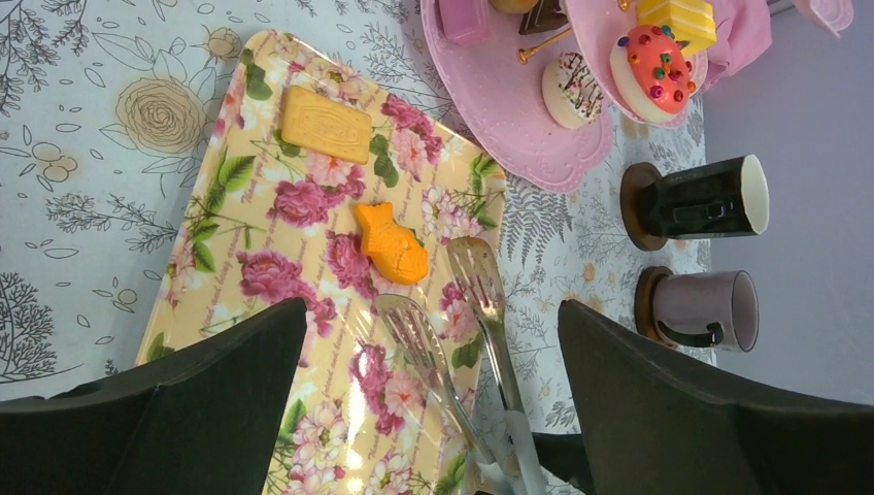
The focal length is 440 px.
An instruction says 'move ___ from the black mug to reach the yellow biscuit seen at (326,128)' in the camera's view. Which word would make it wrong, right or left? right
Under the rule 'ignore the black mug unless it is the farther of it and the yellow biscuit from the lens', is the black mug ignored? no
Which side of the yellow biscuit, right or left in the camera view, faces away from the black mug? left
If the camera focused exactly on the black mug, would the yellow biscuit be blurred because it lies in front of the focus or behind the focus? in front of the focus
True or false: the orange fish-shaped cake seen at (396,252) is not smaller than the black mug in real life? false
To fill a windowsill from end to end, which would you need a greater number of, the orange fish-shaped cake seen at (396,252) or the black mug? the orange fish-shaped cake
